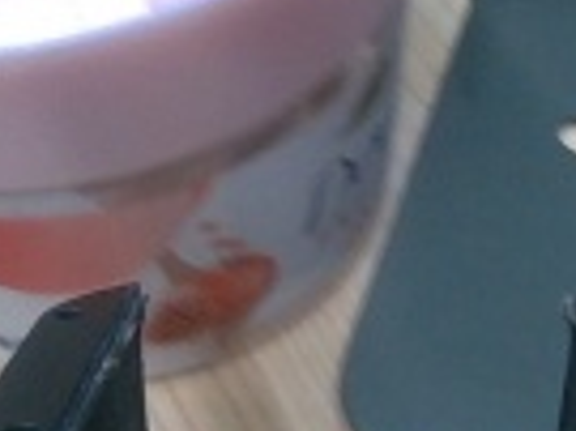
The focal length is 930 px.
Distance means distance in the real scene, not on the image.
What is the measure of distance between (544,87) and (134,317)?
0.103m

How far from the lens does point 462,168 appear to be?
16.2cm

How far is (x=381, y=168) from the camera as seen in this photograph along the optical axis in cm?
14.5

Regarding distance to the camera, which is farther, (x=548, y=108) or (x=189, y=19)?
(x=548, y=108)

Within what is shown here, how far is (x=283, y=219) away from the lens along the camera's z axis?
12.0 cm

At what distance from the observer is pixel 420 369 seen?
0.139 meters

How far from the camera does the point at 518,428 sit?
0.133 metres

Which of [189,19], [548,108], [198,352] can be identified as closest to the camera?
[189,19]

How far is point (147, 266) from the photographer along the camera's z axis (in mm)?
114

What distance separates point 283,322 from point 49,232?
5.7 cm

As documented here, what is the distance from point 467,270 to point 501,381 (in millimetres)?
20

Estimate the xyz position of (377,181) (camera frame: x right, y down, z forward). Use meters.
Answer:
(0.014, -0.005, 0.145)

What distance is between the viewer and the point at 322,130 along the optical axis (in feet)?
0.371

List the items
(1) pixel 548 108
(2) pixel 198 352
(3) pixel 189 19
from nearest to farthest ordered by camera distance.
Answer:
(3) pixel 189 19
(2) pixel 198 352
(1) pixel 548 108

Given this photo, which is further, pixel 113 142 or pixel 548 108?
pixel 548 108

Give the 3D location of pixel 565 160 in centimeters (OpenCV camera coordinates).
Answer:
(4.7, -0.9, 16.2)

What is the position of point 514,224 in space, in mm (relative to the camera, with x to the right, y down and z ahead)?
(37, 2, 154)

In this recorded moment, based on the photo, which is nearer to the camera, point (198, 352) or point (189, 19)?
point (189, 19)

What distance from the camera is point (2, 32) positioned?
3.37 inches

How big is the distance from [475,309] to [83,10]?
82 mm

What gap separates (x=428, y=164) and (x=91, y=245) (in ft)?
0.262

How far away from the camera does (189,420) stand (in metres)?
0.138

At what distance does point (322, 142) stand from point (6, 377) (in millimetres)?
52
